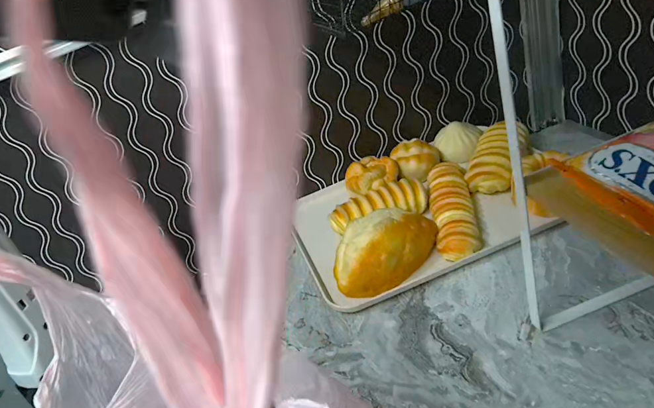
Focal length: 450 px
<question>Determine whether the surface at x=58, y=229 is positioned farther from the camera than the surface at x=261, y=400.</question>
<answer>yes</answer>
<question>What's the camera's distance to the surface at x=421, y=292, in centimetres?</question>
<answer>57.6 cm</answer>
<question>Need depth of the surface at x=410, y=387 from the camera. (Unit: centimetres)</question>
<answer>48.3 cm</answer>
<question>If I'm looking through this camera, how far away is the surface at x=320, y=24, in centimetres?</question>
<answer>66.0 cm</answer>
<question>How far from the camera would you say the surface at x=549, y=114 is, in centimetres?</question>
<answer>85.4 cm</answer>
